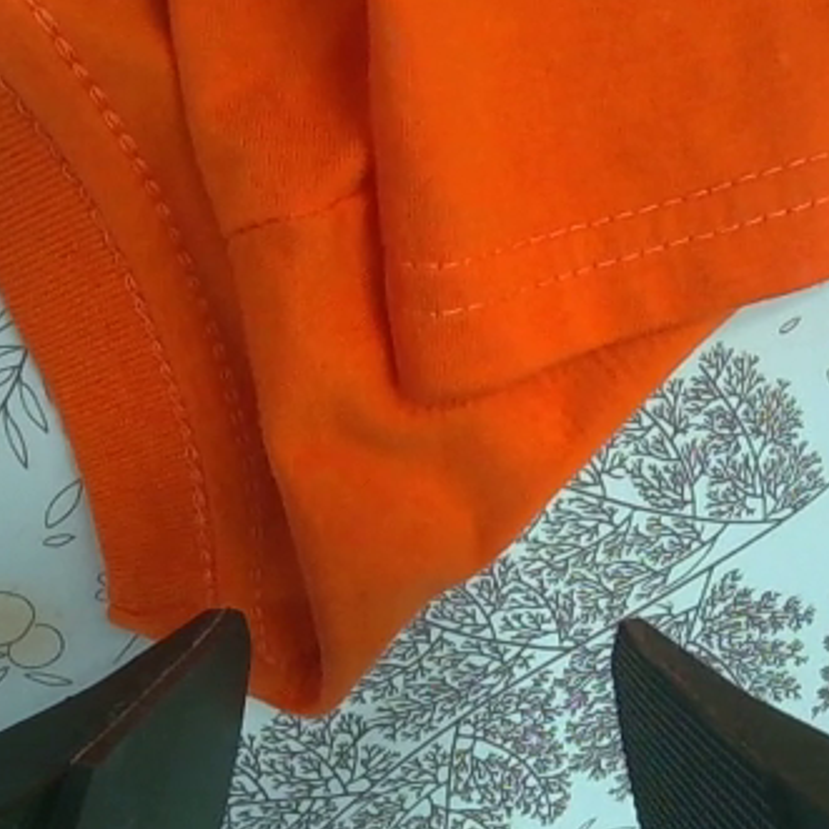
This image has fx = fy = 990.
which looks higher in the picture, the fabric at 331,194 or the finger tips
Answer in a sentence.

In the picture, the fabric at 331,194 appears higher than the finger tips.

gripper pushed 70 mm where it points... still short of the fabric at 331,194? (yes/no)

No.

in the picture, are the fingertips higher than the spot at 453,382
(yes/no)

No.

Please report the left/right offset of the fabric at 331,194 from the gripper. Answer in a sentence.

Relative to the jaws, the side-to-side position of the fabric at 331,194 is 11 mm to the left.

